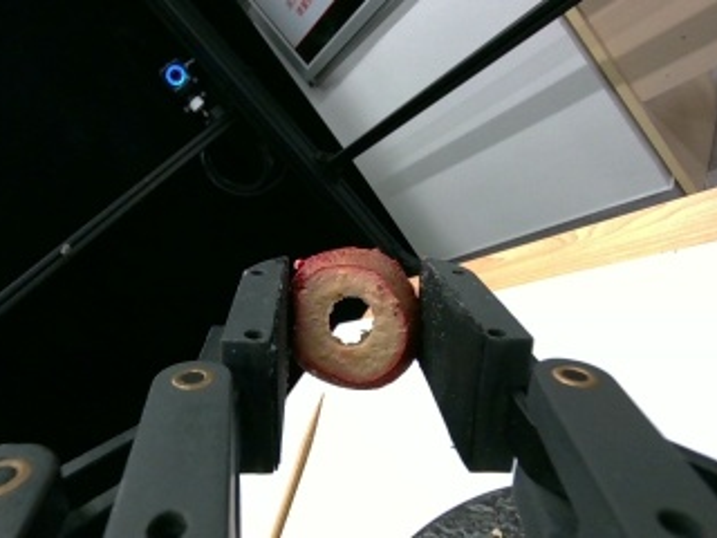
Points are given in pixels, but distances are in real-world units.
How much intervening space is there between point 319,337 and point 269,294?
12 millimetres

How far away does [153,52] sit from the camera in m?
1.38

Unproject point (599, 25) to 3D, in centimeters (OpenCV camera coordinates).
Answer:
(61.4, -62.5, 130.4)

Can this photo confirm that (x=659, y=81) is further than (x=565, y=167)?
No

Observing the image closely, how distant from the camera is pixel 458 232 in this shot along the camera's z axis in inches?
72.87

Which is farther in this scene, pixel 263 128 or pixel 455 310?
pixel 263 128

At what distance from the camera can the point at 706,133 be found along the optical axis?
1.63 metres

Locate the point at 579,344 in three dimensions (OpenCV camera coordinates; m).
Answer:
(0.146, 0.050, 0.337)

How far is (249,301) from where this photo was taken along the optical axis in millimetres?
84

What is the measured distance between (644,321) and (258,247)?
128.8 centimetres

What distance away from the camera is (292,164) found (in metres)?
1.51

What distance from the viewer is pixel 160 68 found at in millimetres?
1382

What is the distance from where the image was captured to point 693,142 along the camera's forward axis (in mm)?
1539

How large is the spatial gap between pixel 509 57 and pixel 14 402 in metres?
1.54

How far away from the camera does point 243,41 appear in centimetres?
149.9

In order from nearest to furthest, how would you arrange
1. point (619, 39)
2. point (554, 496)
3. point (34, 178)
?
point (554, 496)
point (34, 178)
point (619, 39)

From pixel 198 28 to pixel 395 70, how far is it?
1.989 ft
